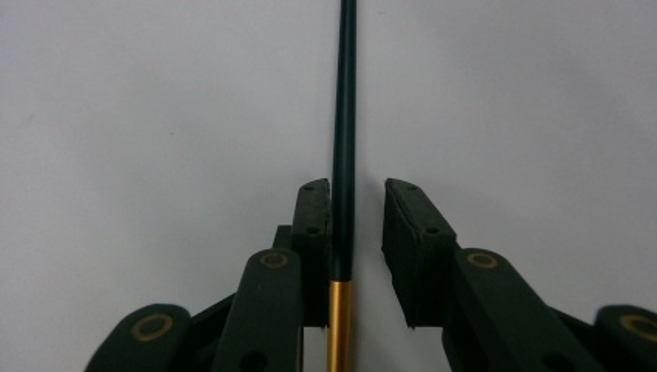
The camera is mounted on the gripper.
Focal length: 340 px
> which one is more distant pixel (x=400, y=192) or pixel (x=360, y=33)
That's pixel (x=360, y=33).
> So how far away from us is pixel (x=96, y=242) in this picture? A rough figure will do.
Its depth is about 0.12 metres.
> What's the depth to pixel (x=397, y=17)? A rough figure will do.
Around 0.12 metres.
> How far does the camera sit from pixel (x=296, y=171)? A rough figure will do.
Around 0.12 metres.
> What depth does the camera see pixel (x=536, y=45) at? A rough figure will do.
Pixel (x=536, y=45) sits about 0.12 metres away.
